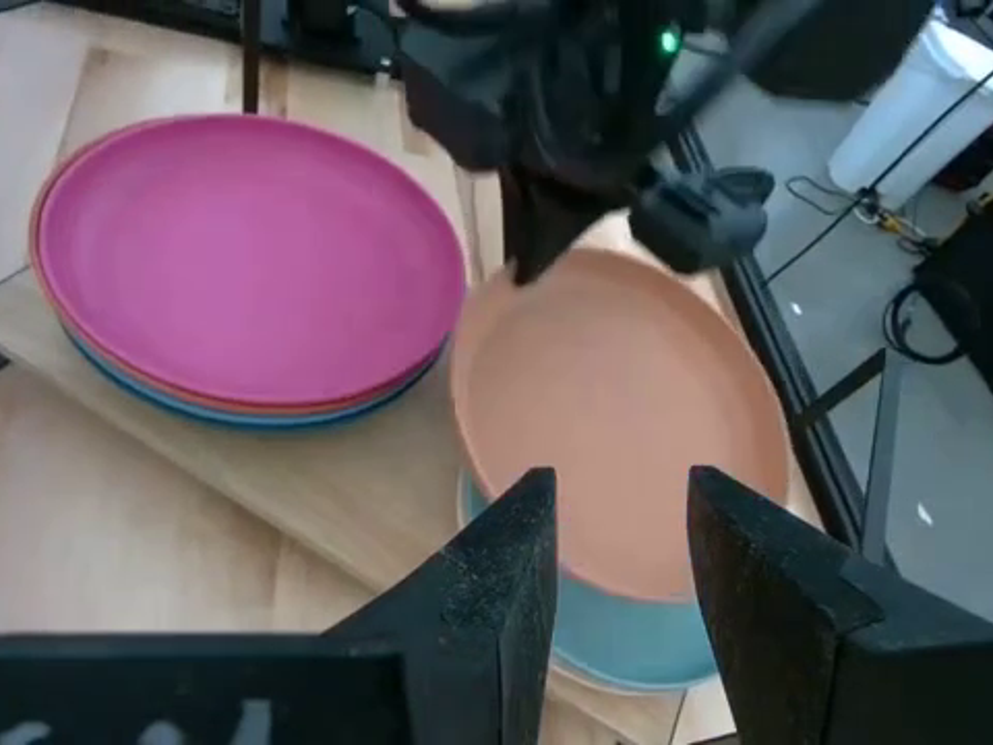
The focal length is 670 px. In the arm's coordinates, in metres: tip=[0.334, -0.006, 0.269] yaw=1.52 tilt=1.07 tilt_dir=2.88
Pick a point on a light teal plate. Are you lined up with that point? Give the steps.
Light teal plate: pixel (623, 646)
Going straight down, the gripper lands: below the image
Offset right in the image ~ 0.102 m
Offset up in the image ~ 0.045 m
Image right, in the arm's axes = (cos(yaw), sin(yaw)) = (cos(1.52), sin(1.52)) = (0.051, 0.999)
Image up, in the arm's axes = (-sin(yaw), cos(yaw)) = (-0.999, 0.051)
Move = offset right * image right + offset up * image up = 0.102 * (0.051, 0.999) + 0.045 * (-0.999, 0.051) = (-0.040, 0.104) m
New position = tip + move = (0.334, -0.006) + (-0.040, 0.104) = (0.294, 0.098) m
Distance to move = sqrt((-0.040)**2 + 0.104**2) = 0.111 m
Lined up (within 0.02 m)? 0.111 >= 0.02, so no
